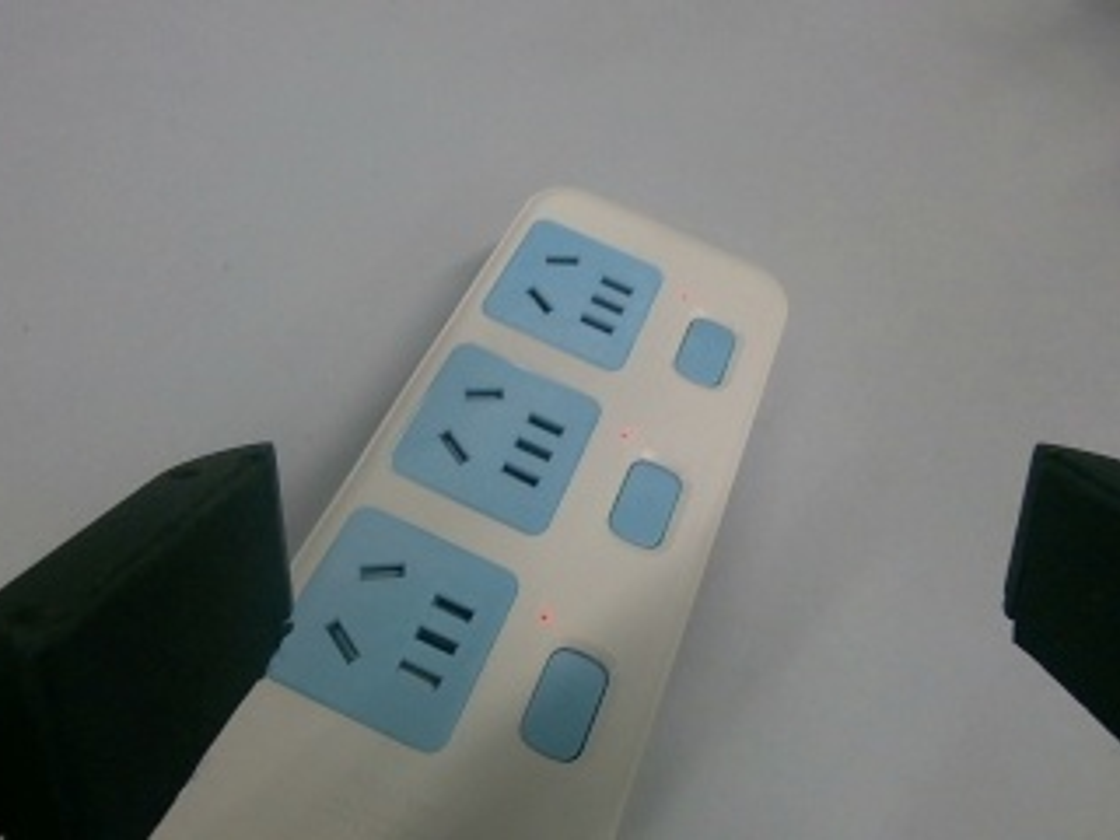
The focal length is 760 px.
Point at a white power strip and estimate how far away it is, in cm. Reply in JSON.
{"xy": [446, 719], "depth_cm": 12.9}
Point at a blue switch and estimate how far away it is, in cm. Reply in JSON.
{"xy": [568, 691], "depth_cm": 13.5}
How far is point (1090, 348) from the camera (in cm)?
23.8
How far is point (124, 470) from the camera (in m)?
0.169
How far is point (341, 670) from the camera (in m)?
0.130
